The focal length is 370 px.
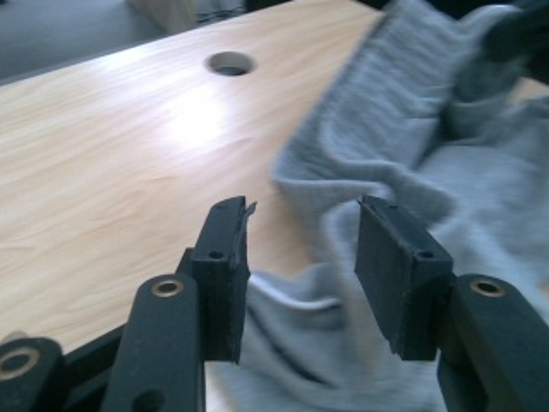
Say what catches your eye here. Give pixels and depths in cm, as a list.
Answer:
- grey fabric (452,155): 25.4 cm

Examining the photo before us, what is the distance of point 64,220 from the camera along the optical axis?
23.3 centimetres

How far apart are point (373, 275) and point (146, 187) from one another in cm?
20.1

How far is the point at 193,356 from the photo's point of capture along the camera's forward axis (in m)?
0.05

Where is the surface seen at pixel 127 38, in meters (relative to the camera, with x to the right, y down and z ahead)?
(-0.630, -0.717, 1.572)

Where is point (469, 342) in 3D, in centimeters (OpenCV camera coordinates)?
(3.2, 2.2, 6.1)

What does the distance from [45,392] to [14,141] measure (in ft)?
0.95

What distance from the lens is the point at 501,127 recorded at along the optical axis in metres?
0.26

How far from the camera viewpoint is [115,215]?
0.785ft

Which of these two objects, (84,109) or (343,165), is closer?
(343,165)

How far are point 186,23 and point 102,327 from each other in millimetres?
1586

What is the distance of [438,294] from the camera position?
7.4 centimetres

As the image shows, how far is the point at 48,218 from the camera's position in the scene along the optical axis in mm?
233

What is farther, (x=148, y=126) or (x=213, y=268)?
(x=148, y=126)

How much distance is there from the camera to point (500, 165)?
0.812 ft

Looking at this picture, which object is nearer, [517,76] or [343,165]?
[343,165]

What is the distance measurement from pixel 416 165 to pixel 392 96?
0.05 meters

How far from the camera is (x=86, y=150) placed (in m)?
0.28
